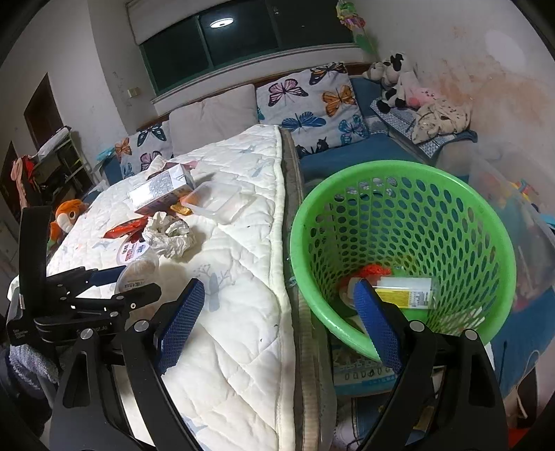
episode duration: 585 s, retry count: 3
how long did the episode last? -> 585 s
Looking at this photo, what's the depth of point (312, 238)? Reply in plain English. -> Close to 24.4 cm.
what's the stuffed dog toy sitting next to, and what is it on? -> The black and white plush is on the back corner of the blue seating, next to a pink and cream bundle of soft items.
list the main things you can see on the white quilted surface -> There's a crumpled plastic bag, a printed box, a clear plastic container, some red items and a couple of cushions at the back.
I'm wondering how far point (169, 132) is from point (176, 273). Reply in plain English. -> Estimated: 126.1 cm.
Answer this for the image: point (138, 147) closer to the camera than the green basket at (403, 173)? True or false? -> False
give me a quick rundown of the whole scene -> It's an indoor room with a white quilted surface on the left holding a box, plastic packaging and other small items, with cushions behind it. A big green perforated basket is on the right in front of blue seating with plush toys at the back. Black gripper parts show at the bottom, and there's a dark camera-like device at the left edge.
